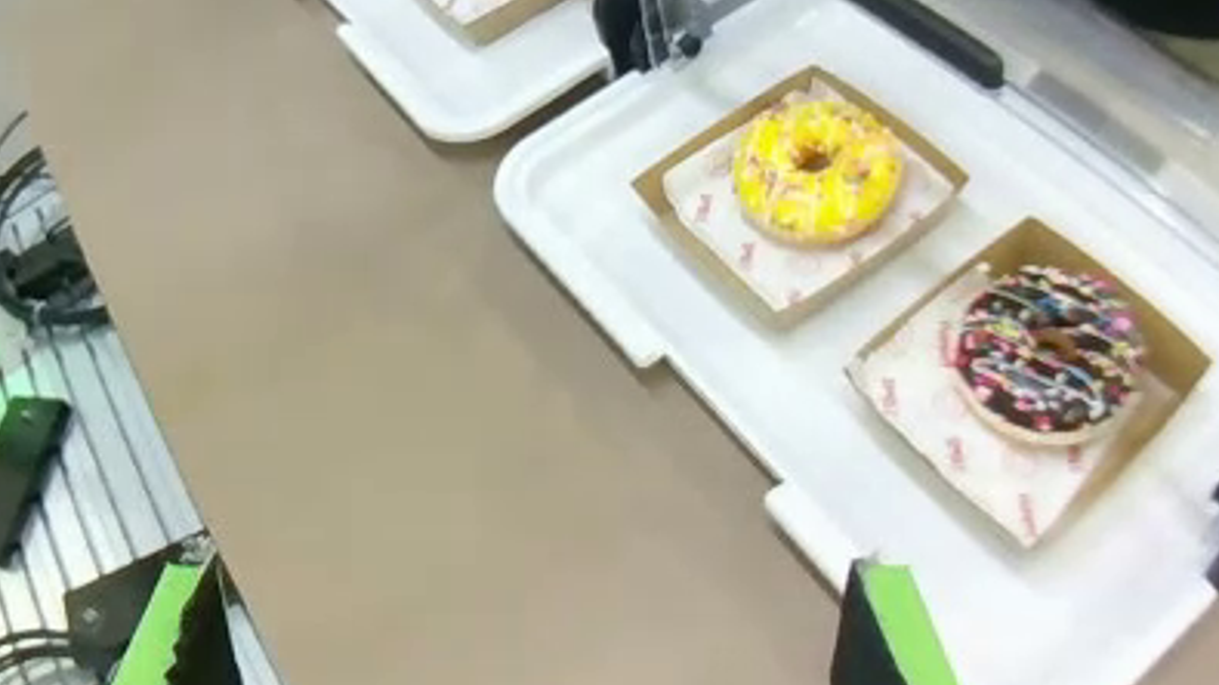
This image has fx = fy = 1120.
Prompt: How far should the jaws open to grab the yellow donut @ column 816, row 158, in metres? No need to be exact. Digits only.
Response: 0.09

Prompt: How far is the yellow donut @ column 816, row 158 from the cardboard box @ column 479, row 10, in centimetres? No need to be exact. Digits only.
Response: 30

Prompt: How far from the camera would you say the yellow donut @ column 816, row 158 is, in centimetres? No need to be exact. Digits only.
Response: 61

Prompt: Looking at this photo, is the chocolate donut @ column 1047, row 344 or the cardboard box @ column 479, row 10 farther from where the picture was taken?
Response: cardboard box

